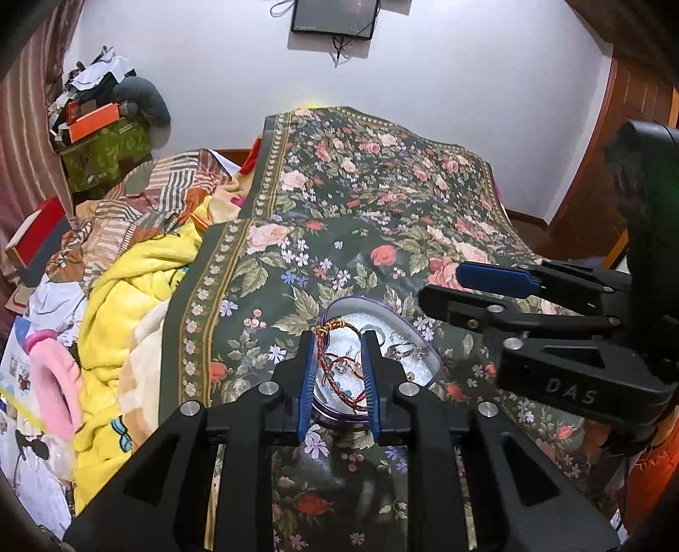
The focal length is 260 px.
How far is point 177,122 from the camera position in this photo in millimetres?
1107

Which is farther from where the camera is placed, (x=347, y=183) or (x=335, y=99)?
(x=335, y=99)

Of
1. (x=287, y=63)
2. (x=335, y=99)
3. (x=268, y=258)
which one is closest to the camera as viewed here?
(x=268, y=258)

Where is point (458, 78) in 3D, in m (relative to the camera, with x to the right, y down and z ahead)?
(0.673, -1.119, 1.070)

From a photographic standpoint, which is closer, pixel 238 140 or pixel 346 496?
pixel 346 496

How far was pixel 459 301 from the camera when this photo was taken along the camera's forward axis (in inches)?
4.76

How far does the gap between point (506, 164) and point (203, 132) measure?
2.018 meters

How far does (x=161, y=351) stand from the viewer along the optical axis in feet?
0.625

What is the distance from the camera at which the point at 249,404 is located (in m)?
0.070

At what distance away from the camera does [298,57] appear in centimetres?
97.8

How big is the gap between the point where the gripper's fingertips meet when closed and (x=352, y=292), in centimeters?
12.2

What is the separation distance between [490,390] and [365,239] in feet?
0.676

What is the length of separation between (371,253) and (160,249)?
28.6cm

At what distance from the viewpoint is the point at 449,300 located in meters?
0.124

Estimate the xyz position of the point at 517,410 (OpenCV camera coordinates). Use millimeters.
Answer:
(172, 133, 184)

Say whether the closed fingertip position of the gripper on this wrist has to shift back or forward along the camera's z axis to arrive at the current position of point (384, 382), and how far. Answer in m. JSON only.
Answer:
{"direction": "back", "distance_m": 0.047}

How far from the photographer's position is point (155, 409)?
0.165m

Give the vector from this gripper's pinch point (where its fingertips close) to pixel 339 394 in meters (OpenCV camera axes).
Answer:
(0.000, 0.043, 0.025)

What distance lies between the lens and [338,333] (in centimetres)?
19.6

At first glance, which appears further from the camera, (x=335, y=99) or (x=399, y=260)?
(x=335, y=99)

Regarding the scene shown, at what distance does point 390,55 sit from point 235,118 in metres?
0.912

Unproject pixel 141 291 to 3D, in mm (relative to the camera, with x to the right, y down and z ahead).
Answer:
(-260, 23, 268)

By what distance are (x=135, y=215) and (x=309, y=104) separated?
107.2 centimetres

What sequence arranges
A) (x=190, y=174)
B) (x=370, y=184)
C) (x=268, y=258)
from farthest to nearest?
(x=190, y=174), (x=370, y=184), (x=268, y=258)

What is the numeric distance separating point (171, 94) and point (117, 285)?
55.68 inches

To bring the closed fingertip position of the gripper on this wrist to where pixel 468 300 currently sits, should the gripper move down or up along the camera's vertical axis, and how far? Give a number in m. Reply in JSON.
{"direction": "up", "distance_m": 0.022}

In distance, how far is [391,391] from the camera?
3.09 inches
